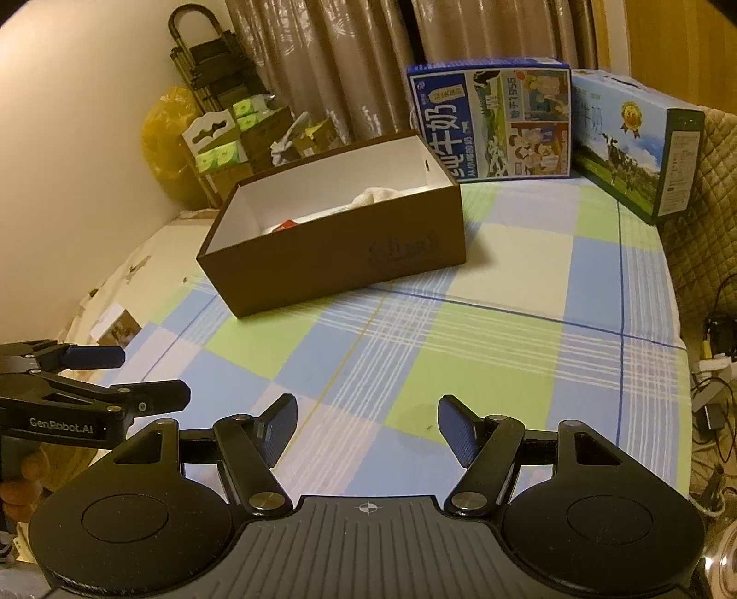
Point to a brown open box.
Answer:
(350, 258)

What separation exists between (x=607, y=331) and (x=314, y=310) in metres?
0.37

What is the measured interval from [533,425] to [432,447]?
95 millimetres

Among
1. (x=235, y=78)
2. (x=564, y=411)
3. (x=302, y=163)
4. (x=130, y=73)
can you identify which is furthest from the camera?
(x=235, y=78)

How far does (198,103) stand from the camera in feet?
4.72

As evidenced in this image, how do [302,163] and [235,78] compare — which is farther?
[235,78]

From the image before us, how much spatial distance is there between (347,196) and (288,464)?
18.99 inches

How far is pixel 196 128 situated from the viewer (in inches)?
53.04

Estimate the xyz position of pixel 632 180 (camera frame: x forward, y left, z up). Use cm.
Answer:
(40.2, -42.7, 22.2)

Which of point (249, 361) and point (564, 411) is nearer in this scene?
point (564, 411)

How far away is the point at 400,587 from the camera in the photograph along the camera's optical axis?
0.04 meters

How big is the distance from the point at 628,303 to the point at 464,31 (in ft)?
4.71

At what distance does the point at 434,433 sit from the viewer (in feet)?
0.99

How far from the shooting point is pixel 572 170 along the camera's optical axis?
549 millimetres

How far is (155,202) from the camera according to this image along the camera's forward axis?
61.83 inches

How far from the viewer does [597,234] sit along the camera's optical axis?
1.380ft

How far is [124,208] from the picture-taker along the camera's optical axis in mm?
1420

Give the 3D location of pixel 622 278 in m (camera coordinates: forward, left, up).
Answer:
(0.357, -0.330, 0.051)
